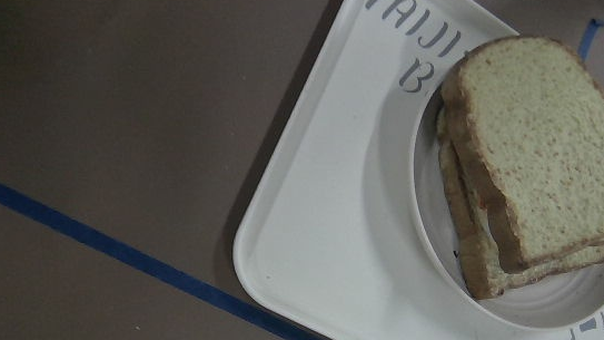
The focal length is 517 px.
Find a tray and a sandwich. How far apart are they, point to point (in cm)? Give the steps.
Tray: at (318, 247), depth ≈ 32.9 cm
Sandwich: at (534, 157), depth ≈ 31.5 cm
Gap across the image ≈ 14.2 cm
Depth gap = 32.9 - 31.5 = 1.4 cm
Straight-line distance = sqrt(gap across the image^2 + depth gap^2) = sqrt(14.2^2 + 1.4^2) = 14.3 cm
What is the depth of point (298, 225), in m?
0.327
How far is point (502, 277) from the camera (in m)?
0.337
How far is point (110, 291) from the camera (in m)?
0.290
